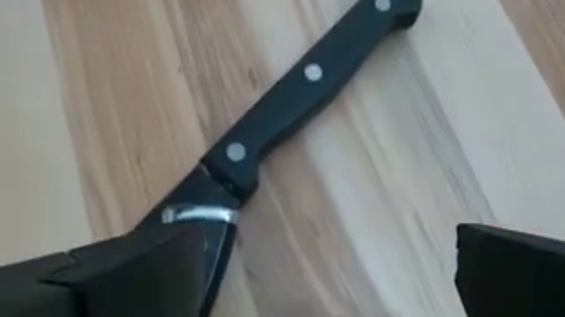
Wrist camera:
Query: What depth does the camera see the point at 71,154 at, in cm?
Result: 19.4 cm
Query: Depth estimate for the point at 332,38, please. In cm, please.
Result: 20.3 cm
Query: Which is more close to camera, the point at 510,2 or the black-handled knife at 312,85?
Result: the black-handled knife at 312,85
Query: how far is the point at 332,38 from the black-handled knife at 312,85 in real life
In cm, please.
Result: 2.0 cm
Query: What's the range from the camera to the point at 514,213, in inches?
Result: 7.8 in
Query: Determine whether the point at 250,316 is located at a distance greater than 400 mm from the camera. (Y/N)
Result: N
